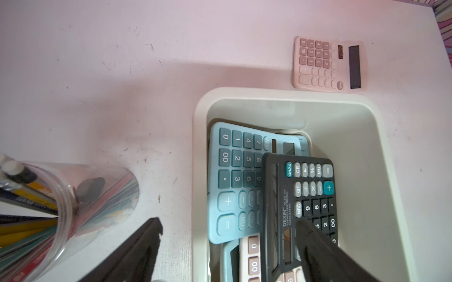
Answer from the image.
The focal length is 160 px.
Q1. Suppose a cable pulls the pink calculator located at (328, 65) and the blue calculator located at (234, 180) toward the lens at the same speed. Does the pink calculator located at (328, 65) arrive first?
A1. no

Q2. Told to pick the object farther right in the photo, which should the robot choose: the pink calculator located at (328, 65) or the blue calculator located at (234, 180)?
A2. the pink calculator

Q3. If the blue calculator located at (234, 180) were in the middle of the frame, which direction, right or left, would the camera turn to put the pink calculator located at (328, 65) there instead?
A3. right

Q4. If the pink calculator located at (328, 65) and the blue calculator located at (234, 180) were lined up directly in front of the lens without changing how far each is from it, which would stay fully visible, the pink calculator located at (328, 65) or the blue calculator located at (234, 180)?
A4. the blue calculator

